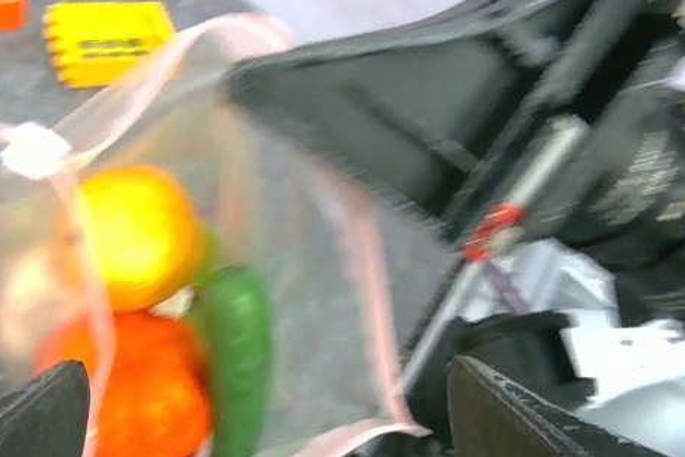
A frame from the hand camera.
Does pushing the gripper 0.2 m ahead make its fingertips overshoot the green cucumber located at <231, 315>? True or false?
true

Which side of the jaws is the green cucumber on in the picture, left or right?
left

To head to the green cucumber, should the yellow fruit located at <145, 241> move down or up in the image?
down

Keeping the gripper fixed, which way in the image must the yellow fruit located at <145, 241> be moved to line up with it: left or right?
right

